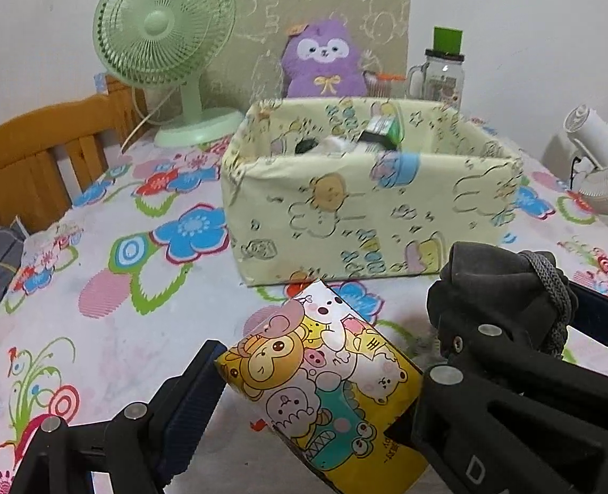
1. From where this photo was taken, how far away is the pale green desk fan at pixel (166,35)? Report lengths in centimeters.
34.8 centimetres.
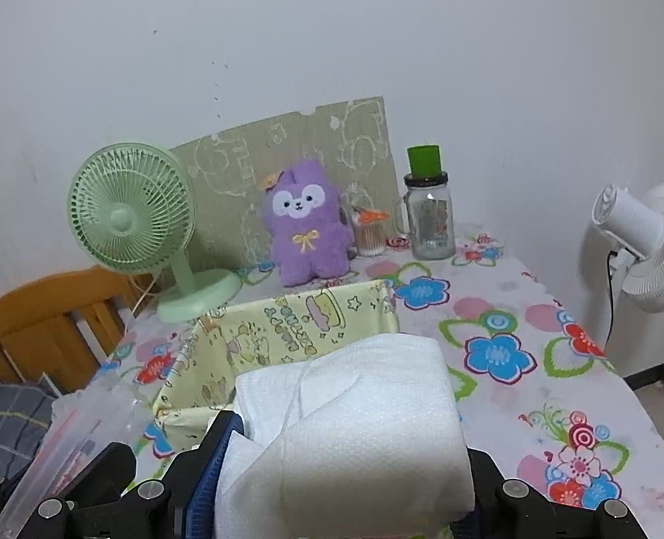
2. From where this photo was taken, how far away is the box at pixel (277,329)? Report lengths in centimeters.
37.0 centimetres.
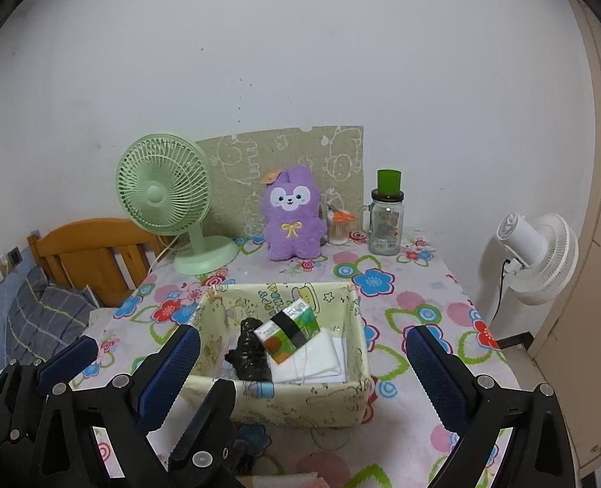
3. From where this photo was taken, how far away is the fabric bin at pixel (357,323)? Report lengths in centimeters.
25.0 centimetres.
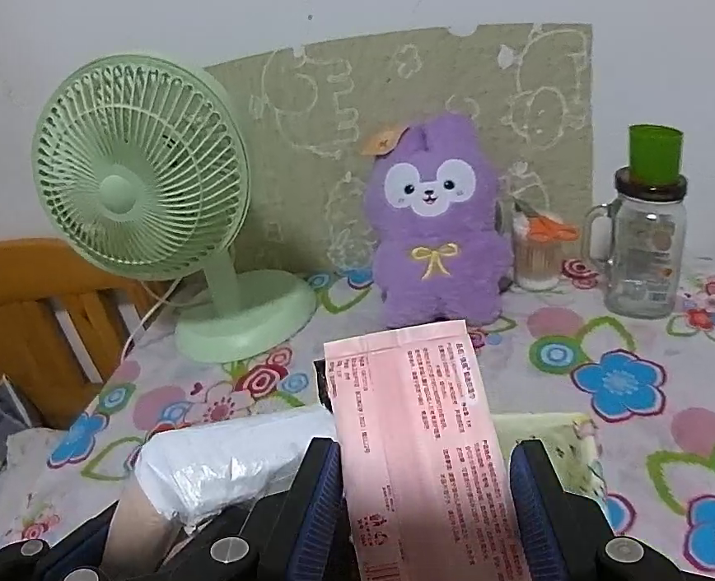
4. From where this photo was taken, how far away is point (493,341)? Report lengths in centimeters.
46.5 centimetres.
